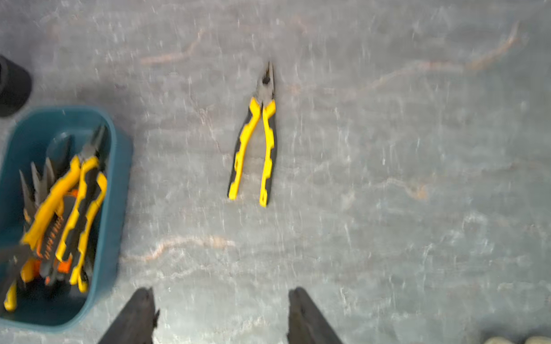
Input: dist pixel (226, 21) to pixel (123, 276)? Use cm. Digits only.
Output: 36.2
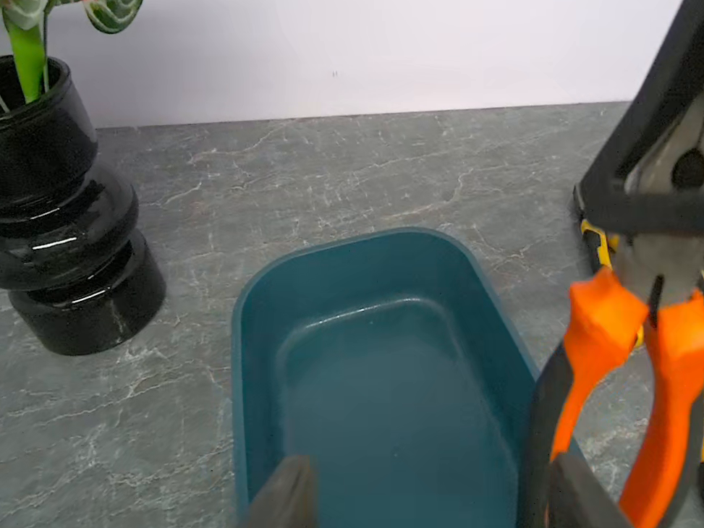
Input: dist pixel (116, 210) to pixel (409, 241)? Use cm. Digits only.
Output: 20.8
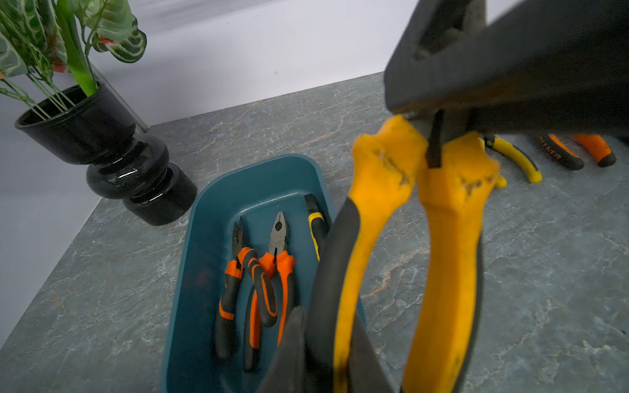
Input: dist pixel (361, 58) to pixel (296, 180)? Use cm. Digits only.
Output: 35.2
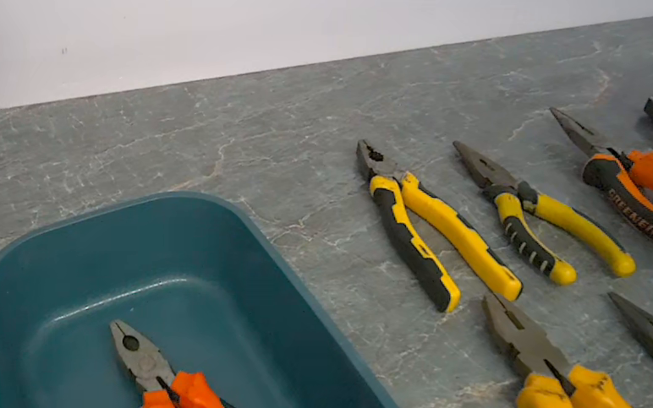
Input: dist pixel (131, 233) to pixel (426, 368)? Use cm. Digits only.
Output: 19.1
